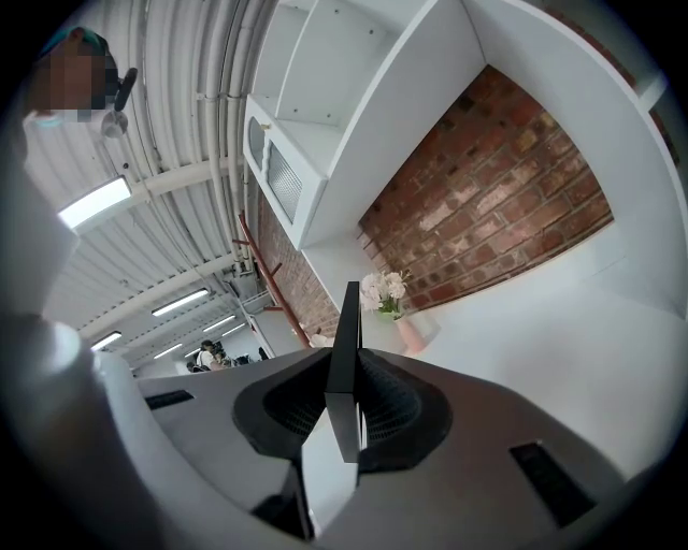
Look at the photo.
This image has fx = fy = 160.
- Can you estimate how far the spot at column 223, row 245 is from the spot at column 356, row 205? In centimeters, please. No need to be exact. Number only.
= 308
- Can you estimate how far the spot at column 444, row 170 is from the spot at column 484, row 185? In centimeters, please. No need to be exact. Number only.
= 12
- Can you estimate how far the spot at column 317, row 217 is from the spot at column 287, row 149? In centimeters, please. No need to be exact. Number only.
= 20
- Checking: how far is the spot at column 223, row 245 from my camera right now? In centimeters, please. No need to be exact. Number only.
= 258
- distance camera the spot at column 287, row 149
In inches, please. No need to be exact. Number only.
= 14
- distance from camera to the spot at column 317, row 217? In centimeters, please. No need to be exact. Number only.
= 44
